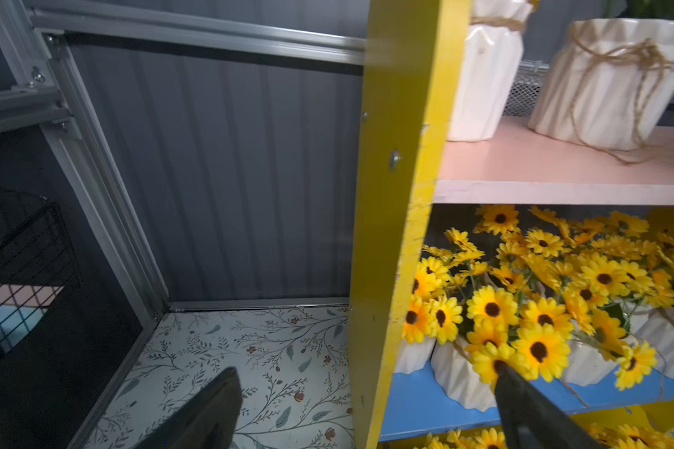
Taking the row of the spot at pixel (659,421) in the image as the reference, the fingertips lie above it.
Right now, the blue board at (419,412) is 24.4 centimeters from the gripper tips.
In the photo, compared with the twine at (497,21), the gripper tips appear lower.
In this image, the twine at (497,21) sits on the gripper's right.
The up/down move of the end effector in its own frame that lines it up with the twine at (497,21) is 12.3 centimeters up.
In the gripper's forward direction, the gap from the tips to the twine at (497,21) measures 13.1 centimeters.
